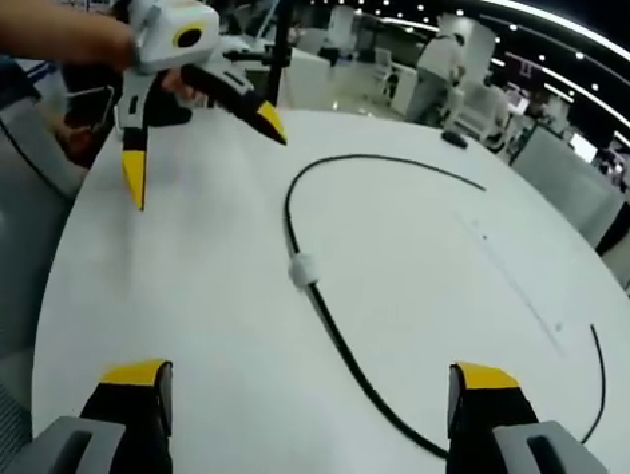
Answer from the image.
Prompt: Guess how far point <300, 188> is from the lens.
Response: 40.6 cm

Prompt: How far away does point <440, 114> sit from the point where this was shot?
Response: 338.7 cm

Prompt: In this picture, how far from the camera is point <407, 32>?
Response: 446.9 cm

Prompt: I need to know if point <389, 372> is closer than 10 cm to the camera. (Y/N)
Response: N

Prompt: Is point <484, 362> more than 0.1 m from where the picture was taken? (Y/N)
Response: Y

